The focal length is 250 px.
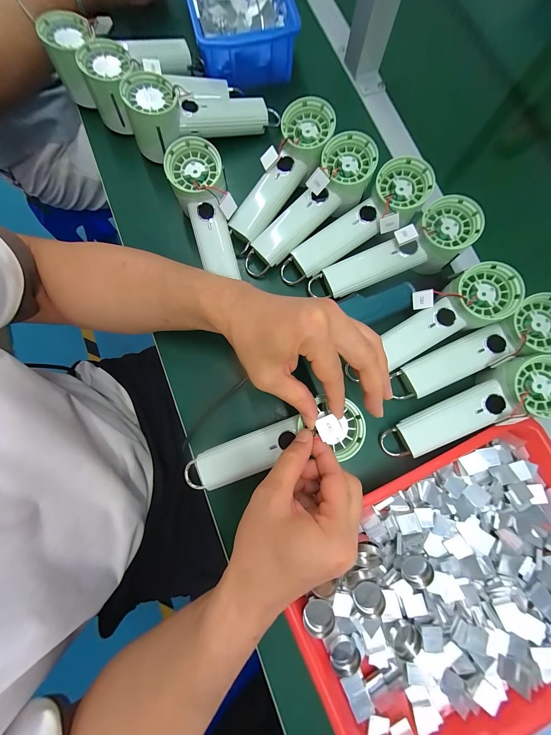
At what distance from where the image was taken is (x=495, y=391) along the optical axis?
0.26 m

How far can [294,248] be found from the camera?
0.31m

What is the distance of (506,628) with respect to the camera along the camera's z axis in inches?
9.76

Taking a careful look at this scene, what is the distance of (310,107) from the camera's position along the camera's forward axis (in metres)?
0.29

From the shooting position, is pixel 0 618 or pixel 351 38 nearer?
pixel 0 618

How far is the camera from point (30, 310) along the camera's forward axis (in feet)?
0.86

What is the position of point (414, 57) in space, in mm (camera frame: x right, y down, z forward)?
(202, -449, 360)

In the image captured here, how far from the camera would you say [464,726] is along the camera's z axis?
0.791ft

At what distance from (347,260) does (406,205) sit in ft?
0.27

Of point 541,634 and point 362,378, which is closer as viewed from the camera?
point 362,378

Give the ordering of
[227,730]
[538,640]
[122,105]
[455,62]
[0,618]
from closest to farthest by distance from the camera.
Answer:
1. [0,618]
2. [538,640]
3. [122,105]
4. [455,62]
5. [227,730]

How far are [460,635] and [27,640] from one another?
380 millimetres

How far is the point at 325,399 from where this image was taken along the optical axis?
0.792 ft

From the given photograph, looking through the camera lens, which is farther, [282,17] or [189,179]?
[282,17]

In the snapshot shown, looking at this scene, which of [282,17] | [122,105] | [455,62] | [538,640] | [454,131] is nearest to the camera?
[538,640]

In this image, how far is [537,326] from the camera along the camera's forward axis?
0.27 metres

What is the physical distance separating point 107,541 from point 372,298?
1.348 ft

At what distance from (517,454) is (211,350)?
0.37m

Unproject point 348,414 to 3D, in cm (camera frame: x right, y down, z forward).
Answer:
(7.2, 4.6, 24.3)

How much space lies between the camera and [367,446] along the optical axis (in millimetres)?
299

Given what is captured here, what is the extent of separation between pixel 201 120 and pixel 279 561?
486 mm

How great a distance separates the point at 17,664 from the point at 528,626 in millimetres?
450

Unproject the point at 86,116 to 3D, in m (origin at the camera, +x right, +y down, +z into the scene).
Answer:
(-0.263, -0.349, 0.346)
